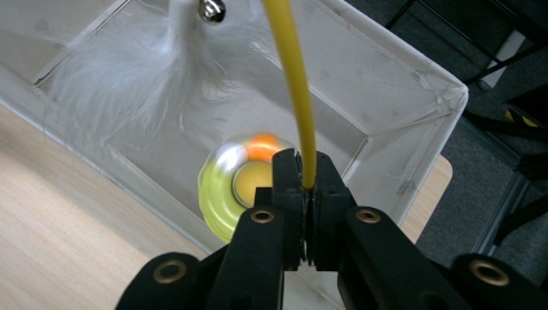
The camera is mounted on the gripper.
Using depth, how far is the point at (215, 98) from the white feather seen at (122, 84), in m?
0.140 m

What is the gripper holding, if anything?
A thin yellow rod or cord

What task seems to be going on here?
Moving items into or out of a bin

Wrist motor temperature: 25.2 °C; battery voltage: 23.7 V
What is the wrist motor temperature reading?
25.2 °C

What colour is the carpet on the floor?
The carpet is dark grey.

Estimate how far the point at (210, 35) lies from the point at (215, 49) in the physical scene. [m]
0.022 m

